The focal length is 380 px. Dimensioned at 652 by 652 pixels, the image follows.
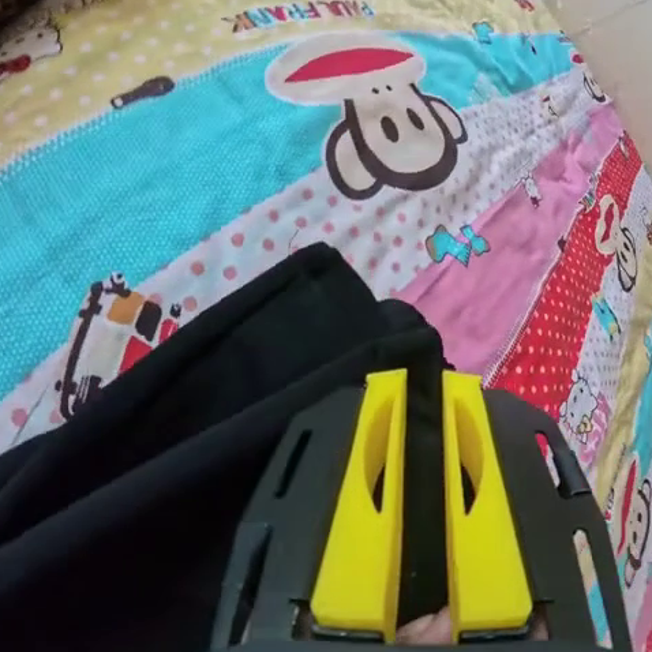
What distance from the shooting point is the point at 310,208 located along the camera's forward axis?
0.301 metres

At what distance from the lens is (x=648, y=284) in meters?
0.730

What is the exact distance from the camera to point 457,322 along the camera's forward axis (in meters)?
0.349

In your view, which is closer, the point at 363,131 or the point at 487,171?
the point at 363,131

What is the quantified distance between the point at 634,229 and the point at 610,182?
142mm

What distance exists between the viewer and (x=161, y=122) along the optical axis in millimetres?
254

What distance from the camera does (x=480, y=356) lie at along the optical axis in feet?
1.158

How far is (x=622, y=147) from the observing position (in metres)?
0.855

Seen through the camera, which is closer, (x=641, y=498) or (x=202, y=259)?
(x=202, y=259)

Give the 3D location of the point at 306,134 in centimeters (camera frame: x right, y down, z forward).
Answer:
(-2.2, -15.9, 30.6)

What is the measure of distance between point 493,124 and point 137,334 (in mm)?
524

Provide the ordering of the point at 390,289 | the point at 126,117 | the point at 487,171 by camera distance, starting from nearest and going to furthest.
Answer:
the point at 126,117 → the point at 390,289 → the point at 487,171

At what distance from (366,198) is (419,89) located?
0.191 metres

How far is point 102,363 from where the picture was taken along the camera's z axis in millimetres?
212

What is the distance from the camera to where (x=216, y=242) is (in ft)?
0.859

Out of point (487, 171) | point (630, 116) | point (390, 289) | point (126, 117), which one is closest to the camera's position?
point (126, 117)

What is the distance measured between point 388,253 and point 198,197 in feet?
0.530

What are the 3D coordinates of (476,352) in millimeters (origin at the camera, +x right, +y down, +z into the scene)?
(146, 24, 351)

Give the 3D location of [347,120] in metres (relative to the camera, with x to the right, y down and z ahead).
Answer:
(0.011, -0.187, 0.329)

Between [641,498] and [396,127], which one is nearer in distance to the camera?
[396,127]

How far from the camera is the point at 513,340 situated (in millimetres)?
382

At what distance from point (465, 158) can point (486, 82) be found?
0.225 metres

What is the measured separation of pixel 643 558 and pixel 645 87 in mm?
1330
